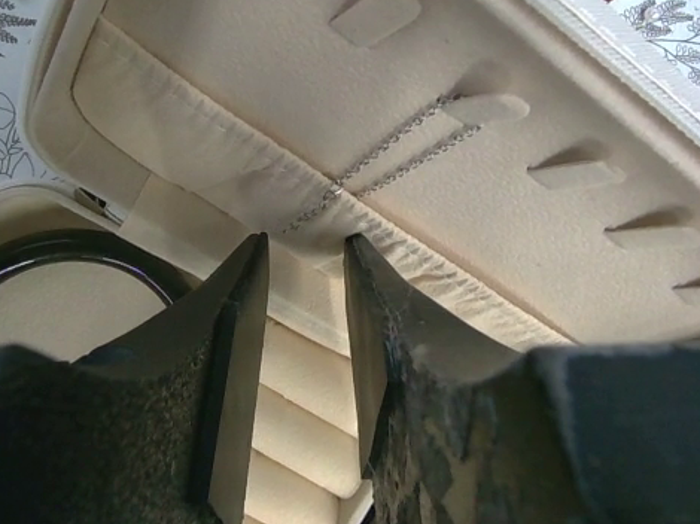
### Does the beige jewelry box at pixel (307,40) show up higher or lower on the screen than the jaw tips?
Higher.

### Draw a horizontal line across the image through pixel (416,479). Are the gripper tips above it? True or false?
True.

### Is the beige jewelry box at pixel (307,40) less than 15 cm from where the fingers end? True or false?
True.

